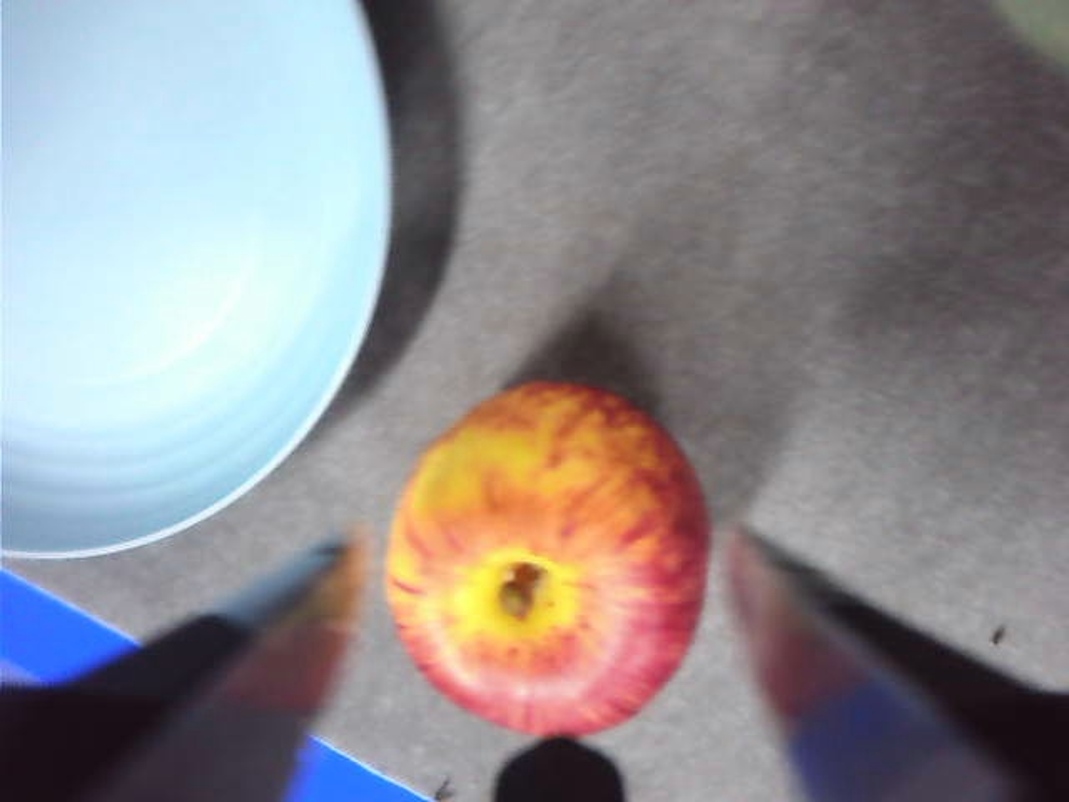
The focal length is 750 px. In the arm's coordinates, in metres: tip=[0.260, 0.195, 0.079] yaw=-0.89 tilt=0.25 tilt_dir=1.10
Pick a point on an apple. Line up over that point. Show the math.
Apple: at (550, 557)
Going straight down, the gripper lands at: (547, 544)
Gap right in the image ~ 0.000 m
Gap up in the image ~ -0.003 m
Image right, in the arm's axes = (cos(yaw), sin(yaw)) = (cos(-0.89), sin(-0.89)) = (0.629, -0.777)
Image up, in the arm's axes = (-sin(yaw), cos(yaw)) = (0.777, 0.629)
Move = gap right * image right + gap up * image up = 0.000 * (0.629, -0.777) + (-0.003) * (0.777, 0.629) = (-0.002, -0.002) m
New position = tip + move = (0.260, 0.195) + (-0.002, -0.002) = (0.258, 0.193) m
Length of the move = sqrt((-0.002)**2 + (-0.002)**2) = 0.003 m
Lined up before the move (within 0.02 m)? 0.003 < 0.02, so yes
